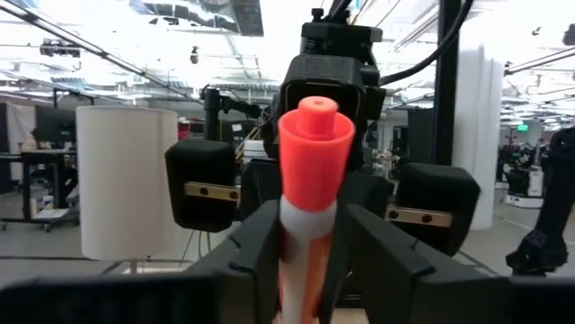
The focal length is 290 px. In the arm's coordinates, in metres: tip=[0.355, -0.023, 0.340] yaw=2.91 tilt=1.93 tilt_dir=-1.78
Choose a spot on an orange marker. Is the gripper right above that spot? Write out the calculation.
Orange marker: at (316, 130)
Going straight down, the gripper lands at: (313, 290)
Error right in the picture ~ -0.004 m
Error up in the picture ~ -0.036 m (as if seen from straight overhead; perspective puts the point's pixel above the landing spot)
Picture right, in the arm's axes = (cos(yaw), sin(yaw)) = (cos(2.91), sin(2.91)) = (-0.973, 0.230)
Picture up, in the arm's axes = (-sin(yaw), cos(yaw)) = (-0.230, -0.973)
Move = error right * picture right + error up * picture up = -0.004 * (-0.973, 0.230) + (-0.036) * (-0.230, -0.973) = (0.012, 0.034) m
Target = tip + move = (0.355, -0.023) + (0.012, 0.034) = (0.367, 0.011) m
Distance to move = sqrt(0.012**2 + 0.034**2) = 0.036 m
Lined up (within 0.02 m)? 0.036 >= 0.02, so no
